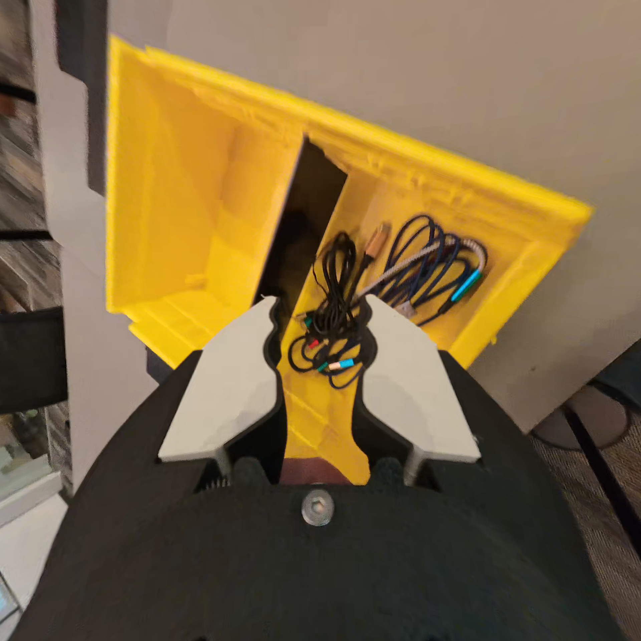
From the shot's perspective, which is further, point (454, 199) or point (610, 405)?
point (610, 405)

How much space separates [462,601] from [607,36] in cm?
25.6

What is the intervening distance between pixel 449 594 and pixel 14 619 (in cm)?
520.7

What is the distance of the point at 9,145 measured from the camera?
1.92 metres

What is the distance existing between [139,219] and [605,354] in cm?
37.2

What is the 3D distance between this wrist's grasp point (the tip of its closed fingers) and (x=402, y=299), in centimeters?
10.2

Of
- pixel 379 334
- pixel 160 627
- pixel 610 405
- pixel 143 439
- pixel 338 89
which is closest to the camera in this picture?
pixel 160 627

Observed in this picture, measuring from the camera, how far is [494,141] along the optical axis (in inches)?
6.93

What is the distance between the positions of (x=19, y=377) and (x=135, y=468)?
1.19m

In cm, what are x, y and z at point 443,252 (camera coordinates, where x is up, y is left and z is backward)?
(4.9, -8.8, -19.2)

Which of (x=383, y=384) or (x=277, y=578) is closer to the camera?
(x=277, y=578)

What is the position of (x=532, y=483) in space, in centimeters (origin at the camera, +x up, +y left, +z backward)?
(-3.4, -4.4, -5.6)

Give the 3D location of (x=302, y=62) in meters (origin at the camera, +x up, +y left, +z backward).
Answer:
(0.210, 0.015, -0.219)

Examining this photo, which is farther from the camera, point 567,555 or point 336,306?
point 336,306

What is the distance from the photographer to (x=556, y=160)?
16.5cm

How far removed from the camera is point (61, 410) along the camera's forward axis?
2970mm

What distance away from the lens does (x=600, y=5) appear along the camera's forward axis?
0.14 m

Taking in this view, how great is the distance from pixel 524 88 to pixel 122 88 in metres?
0.26

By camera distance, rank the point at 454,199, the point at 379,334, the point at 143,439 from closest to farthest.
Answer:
1. the point at 143,439
2. the point at 379,334
3. the point at 454,199

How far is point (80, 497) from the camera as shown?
0.05m

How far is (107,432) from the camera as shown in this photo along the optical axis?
25.52 inches

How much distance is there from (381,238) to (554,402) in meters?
0.18

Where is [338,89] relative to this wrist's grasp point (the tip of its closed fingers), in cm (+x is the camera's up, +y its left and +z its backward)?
(17.1, -1.4, -6.9)

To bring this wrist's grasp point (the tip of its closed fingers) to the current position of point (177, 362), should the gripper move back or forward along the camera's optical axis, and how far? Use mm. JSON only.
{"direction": "forward", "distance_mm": 95}

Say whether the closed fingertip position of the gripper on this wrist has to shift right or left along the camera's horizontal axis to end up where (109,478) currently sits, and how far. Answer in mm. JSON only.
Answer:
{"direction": "left", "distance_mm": 45}

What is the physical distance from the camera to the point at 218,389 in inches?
3.04

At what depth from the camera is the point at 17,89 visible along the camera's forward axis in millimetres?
1234
